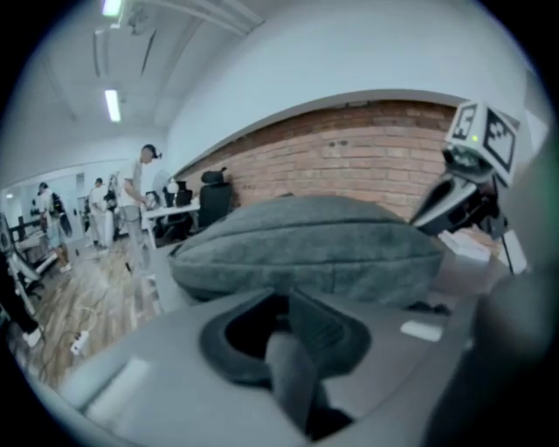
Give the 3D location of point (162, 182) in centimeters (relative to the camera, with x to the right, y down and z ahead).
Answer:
(-296.7, -106.5, 259.1)

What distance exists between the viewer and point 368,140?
1.777 feet

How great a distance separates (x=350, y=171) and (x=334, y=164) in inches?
4.07

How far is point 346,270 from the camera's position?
0.114 meters

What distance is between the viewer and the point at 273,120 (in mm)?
754

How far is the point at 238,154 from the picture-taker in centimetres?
113.7

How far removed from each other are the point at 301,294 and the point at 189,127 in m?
2.482

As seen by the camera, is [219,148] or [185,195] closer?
[219,148]

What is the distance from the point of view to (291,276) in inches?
4.51

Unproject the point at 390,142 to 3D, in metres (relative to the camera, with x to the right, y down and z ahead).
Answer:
(0.552, -0.406, 0.476)

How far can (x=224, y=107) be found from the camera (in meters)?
0.955

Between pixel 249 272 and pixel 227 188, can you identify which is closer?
pixel 249 272

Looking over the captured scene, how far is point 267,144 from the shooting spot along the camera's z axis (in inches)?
36.29

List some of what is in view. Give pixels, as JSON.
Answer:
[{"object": "backpack", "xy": [306, 241]}]

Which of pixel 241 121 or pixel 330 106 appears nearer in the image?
pixel 330 106

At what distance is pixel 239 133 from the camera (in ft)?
3.073

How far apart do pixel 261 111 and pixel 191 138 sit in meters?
1.458

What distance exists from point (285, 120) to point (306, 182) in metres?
0.479
